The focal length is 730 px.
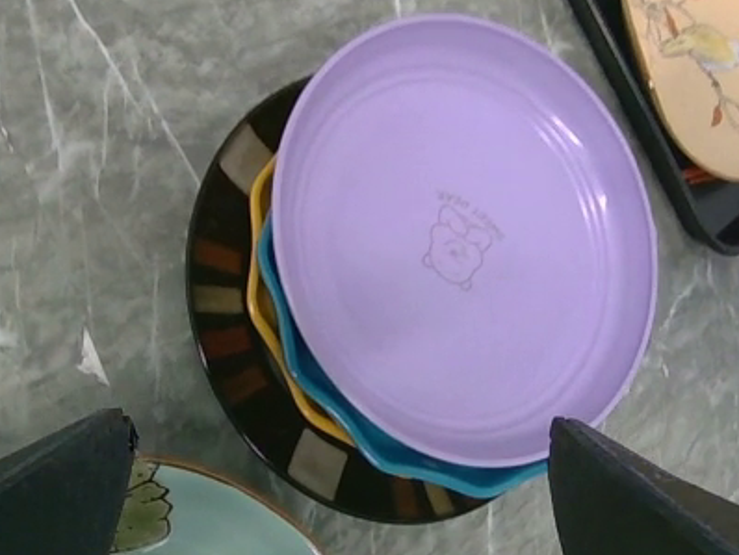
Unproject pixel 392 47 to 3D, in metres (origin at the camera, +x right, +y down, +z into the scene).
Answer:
(0.010, -0.099, 0.323)

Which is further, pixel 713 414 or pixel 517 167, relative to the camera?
pixel 713 414

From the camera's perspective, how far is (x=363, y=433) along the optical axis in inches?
11.28

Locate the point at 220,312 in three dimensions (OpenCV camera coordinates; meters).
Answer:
(-0.063, 0.015, 0.309)

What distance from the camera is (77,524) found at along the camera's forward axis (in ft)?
0.390

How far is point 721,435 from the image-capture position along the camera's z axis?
504 millimetres

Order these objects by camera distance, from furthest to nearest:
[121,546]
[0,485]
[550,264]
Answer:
[550,264] > [121,546] > [0,485]

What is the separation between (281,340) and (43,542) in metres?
0.197

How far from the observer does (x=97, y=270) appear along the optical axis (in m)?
0.323

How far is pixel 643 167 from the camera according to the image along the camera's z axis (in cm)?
52.0

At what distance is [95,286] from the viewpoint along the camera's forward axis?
0.321 meters

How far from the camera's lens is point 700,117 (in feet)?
1.795

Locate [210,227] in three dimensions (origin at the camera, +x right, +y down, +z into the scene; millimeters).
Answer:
(-68, -21, 313)

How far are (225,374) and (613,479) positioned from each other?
21.9 centimetres

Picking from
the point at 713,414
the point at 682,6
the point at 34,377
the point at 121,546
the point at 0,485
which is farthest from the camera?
the point at 682,6

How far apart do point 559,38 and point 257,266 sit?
309 mm

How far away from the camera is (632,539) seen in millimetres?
99

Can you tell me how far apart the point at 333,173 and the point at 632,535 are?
23.1 cm

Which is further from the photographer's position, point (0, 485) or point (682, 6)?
point (682, 6)

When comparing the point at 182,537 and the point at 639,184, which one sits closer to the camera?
the point at 182,537

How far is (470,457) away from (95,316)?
0.174m

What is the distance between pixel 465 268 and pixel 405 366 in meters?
0.057

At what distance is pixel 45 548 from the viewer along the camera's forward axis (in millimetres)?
107
